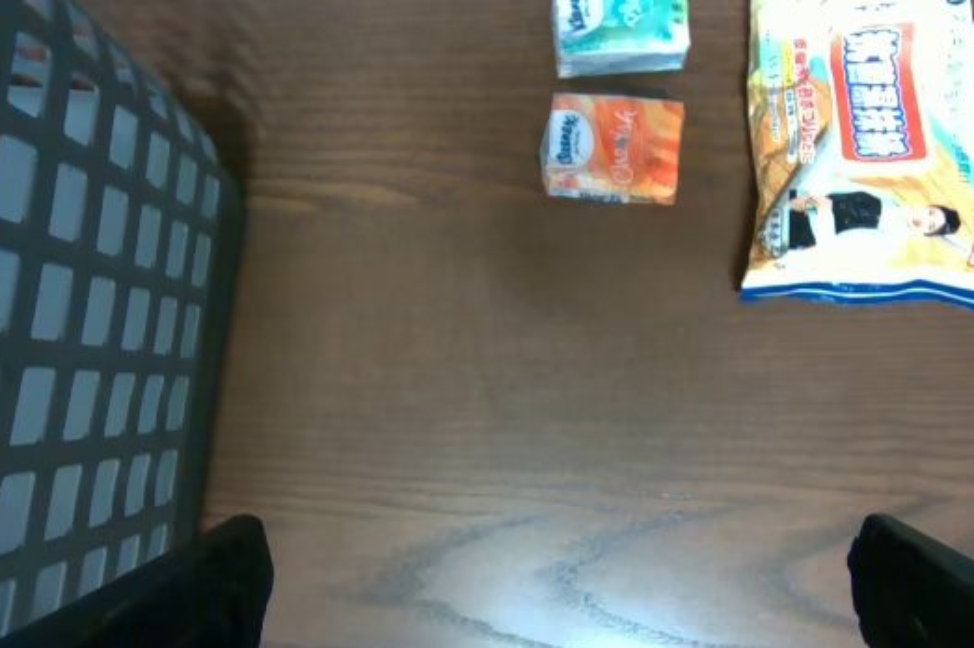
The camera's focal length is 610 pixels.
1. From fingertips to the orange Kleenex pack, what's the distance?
approximately 10.7 in
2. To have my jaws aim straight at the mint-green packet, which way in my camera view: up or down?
up
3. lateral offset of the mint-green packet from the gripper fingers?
right by 1.3 in
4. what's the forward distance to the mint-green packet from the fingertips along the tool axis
approximately 11.7 in
